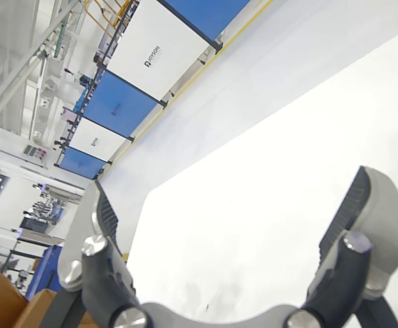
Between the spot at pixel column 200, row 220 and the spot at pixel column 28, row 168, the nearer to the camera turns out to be the spot at pixel column 200, row 220.
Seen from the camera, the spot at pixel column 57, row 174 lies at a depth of 5.84 m.
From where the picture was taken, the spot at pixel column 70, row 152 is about 5.68 m away.
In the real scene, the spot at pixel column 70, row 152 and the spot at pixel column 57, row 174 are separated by 0.68 m, point to point.
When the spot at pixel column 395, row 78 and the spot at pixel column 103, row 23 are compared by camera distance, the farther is the spot at pixel column 103, row 23.
